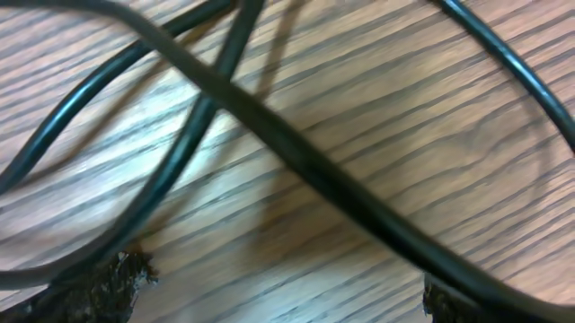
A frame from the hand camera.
Looking at the surface at 119,230 and the surface at 548,191, what sits nearer the lens is the surface at 119,230.
The camera sees the surface at 62,170 at a depth of nine centimetres.
As far as I can tell, the surface at 163,135 is ten centimetres from the camera.
From the surface at 62,170 to the surface at 269,285 it is eight centimetres.
Relative to the camera, the surface at 214,126 sits at a depth of ten centimetres.
Relative to the camera, the surface at 269,285 sits at a depth of ten centimetres.
